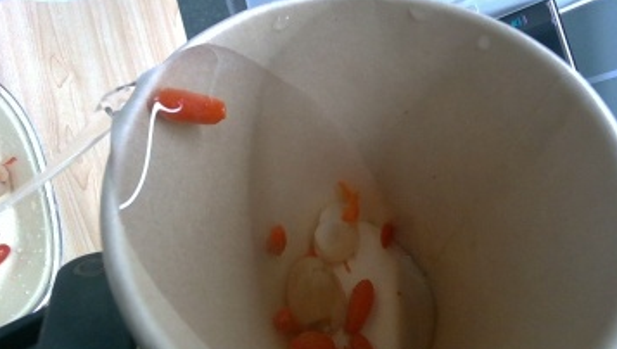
**Question:** Next: the spot at pixel (527, 11) or the spot at pixel (66, 47), which is closer to the camera?
**Answer:** spot at pixel (66, 47)

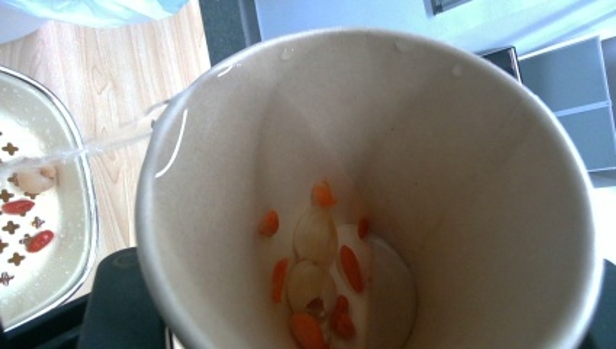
**Question:** Next: the spot at pixel (26, 259) or the spot at pixel (606, 114), which is closer to the camera?
**Answer:** spot at pixel (26, 259)

